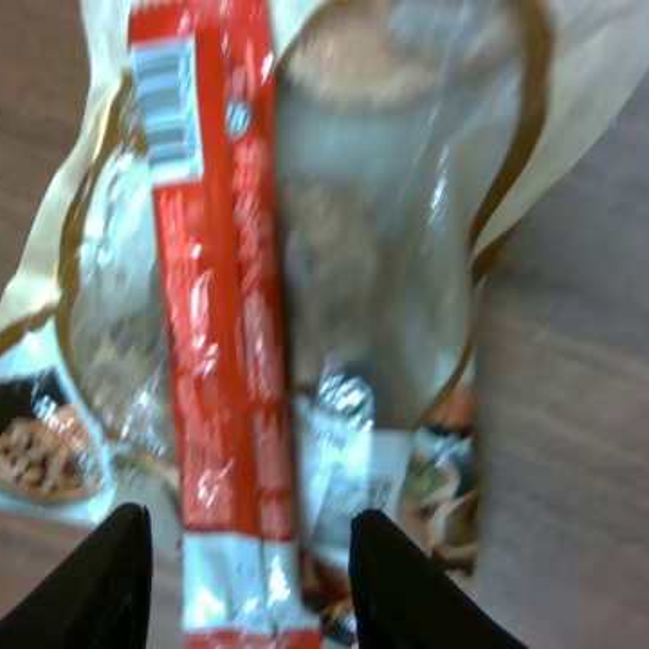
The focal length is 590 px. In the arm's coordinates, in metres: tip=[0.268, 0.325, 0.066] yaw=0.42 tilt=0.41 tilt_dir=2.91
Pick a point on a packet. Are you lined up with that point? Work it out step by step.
Packet: at (447, 100)
Going straight down, the gripper lands at: (312, 449)
Gap right in the image ≈ 0.024 m
Gap up in the image ≈ 0.074 m
Image right, in the arm's axes = (cos(yaw), sin(yaw)) = (cos(0.42), sin(0.42)) = (0.913, 0.408)
Image up, in the arm's axes = (-sin(yaw), cos(yaw)) = (-0.408, 0.913)
Move = gap right × image right + gap up × image up = 0.024 × (0.913, 0.408) + 0.074 × (-0.408, 0.913) = (-0.008, 0.077) m
Goal = tip + move = (0.268, 0.325) + (-0.008, 0.077) = (0.260, 0.402) m
Length of the move = √((-0.008)² + 0.077²) = 0.077 m
Lined up (within 0.02 m)? 0.077 ≥ 0.02, so no
